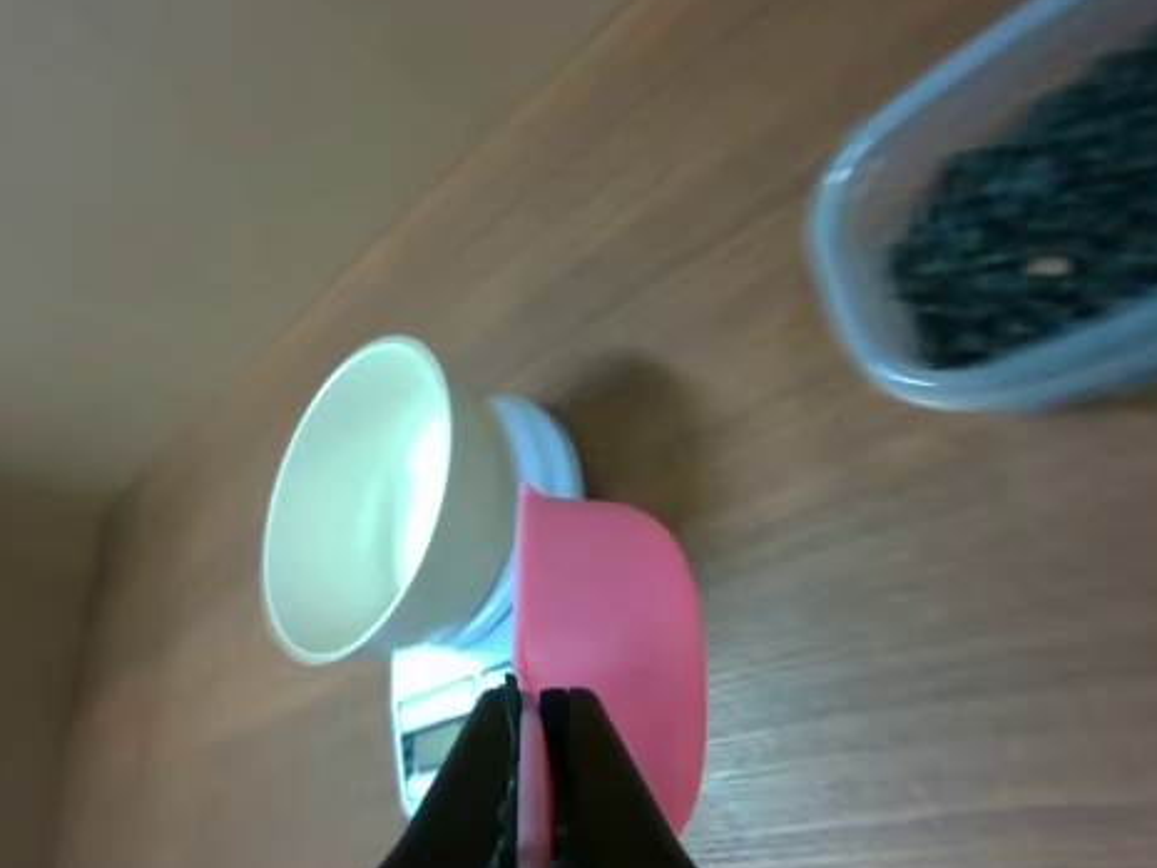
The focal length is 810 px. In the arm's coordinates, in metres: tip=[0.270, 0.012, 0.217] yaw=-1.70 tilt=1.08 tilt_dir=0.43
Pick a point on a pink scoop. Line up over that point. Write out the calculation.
Pink scoop: pixel (608, 598)
Going straight down, the gripper lands at: (1070, 765)
Gap right in the picture ≈ -0.017 m
Gap up in the picture ≈ 0.023 m
Picture right, in the arm's axes = (cos(yaw), sin(yaw)) = (cos(-1.70), sin(-1.70)) = (-0.129, -0.992)
Picture up, in the arm's axes = (-sin(yaw), cos(yaw)) = (0.992, -0.129)
Move = gap right * picture right + gap up * picture up = -0.017 * (-0.129, -0.992) + 0.023 * (0.992, -0.129) = (0.025, 0.014) m
New position = tip + move = (0.270, 0.012) + (0.025, 0.014) = (0.295, 0.026) m
Length of the move = sqrt(0.025^2 + 0.014^2) = 0.029 m
Lined up already (within 0.02 m)? 0.029 >= 0.02, so no
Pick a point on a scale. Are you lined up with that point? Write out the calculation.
Scale: pixel (454, 667)
Going straight down, the gripper lands at: (1070, 765)
Gap right in the picture ≈ -0.277 m
Gap up in the picture ≈ 0.051 m
Picture right, in the arm's axes = (cos(yaw), sin(yaw)) = (cos(-1.70), sin(-1.70)) = (-0.129, -0.992)
Picture up, in the arm's axes = (-sin(yaw), cos(yaw)) = (0.992, -0.129)
Move = gap right * picture right + gap up * picture up = -0.277 * (-0.129, -0.992) + 0.051 * (0.992, -0.129) = (0.086, 0.268) m
New position = tip + move = (0.270, 0.012) + (0.086, 0.268) = (0.356, 0.280) m
Length of the move = sqrt(0.086^2 + 0.268^2) = 0.281 m
Lined up (within 0.02 m)? 0.281 >= 0.02, so no
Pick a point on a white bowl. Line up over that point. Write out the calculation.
White bowl: pixel (391, 508)
Going straight down, the gripper lands at: (1070, 765)
Gap right in the picture ≈ -0.320 m
Gap up in the picture ≈ 0.146 m
Picture right, in the arm's axes = (cos(yaw), sin(yaw)) = (cos(-1.70), sin(-1.70)) = (-0.129, -0.992)
Picture up, in the arm's axes = (-sin(yaw), cos(yaw)) = (0.992, -0.129)
Move = gap right * picture right + gap up * picture up = -0.320 * (-0.129, -0.992) + 0.146 * (0.992, -0.129) = (0.186, 0.299) m
New position = tip + move = (0.270, 0.012) + (0.186, 0.299) = (0.456, 0.311) m
Length of the move = sqrt(0.186^2 + 0.299^2) = 0.352 m
Lined up already (within 0.02 m)? 0.352 >= 0.02, so no
